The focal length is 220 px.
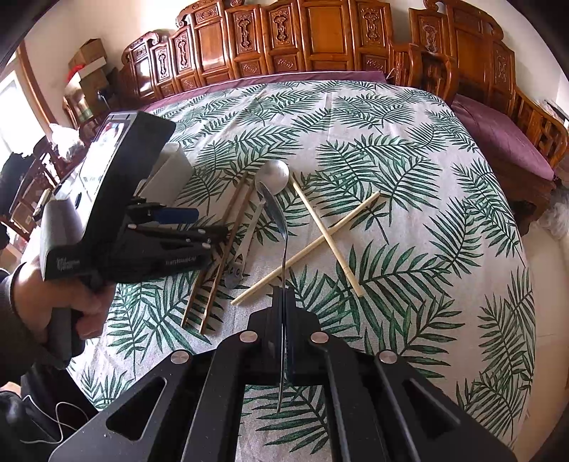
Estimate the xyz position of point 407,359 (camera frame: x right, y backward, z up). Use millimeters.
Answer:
(100, -137, -96)

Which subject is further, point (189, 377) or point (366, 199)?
point (366, 199)

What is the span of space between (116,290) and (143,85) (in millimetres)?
1900

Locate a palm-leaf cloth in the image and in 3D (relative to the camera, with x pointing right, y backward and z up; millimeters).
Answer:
(409, 177), at (162, -240, 80)

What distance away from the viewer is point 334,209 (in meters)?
0.230

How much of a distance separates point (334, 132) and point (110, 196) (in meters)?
0.323

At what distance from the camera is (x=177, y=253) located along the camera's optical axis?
0.136 metres

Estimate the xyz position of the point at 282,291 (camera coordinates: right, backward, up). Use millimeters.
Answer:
(0, -118, -28)

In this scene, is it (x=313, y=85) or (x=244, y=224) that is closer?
(x=244, y=224)

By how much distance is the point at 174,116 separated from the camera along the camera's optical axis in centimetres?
52.2

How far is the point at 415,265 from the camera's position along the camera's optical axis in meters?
0.179

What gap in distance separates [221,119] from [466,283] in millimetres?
518

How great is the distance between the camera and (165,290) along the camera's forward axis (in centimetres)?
20.7

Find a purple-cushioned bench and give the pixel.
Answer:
(504,141)

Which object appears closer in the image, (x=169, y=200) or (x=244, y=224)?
(x=244, y=224)

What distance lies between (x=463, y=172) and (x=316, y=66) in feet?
3.525

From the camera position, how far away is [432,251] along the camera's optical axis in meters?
0.182

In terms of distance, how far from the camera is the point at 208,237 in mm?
192

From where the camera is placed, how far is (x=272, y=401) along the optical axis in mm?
138
